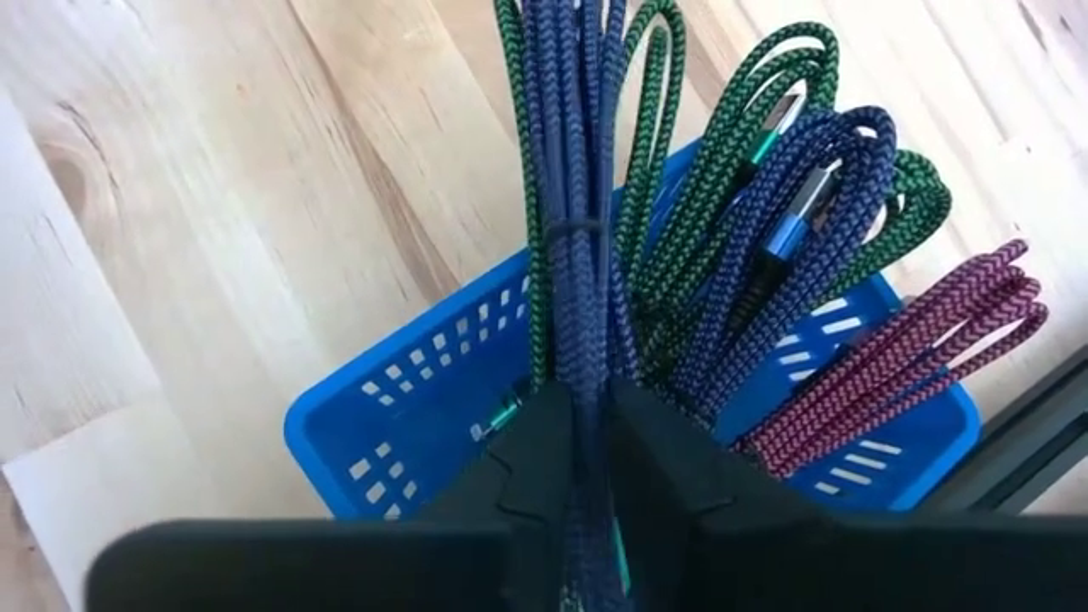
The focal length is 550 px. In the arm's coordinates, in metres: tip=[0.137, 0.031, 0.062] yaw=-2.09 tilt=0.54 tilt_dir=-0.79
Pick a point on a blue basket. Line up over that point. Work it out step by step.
Blue basket: at (391, 432)
Spot straight below the gripper: (533, 399)
Error right in the picture ≈ -0.045 m
Error up in the picture ≈ -0.011 m
Picture right, in the arm's axes = (cos(yaw), sin(yaw)) = (cos(-2.09), sin(-2.09)) = (-0.496, -0.868)
Picture up, in the arm's axes = (-sin(yaw), cos(yaw)) = (0.868, -0.496)
Move = error right · picture right + error up · picture up = -0.045 · (-0.496, -0.868) + (-0.011) · (0.868, -0.496) = (0.013, 0.045) m
New position = tip + move = (0.137, 0.031) + (0.013, 0.045) = (0.150, 0.076) m
Distance to move = √(0.013² + 0.045²) = 0.047 m
Lined up before the move (within 0.02 m)? 0.047 ≥ 0.02, so no
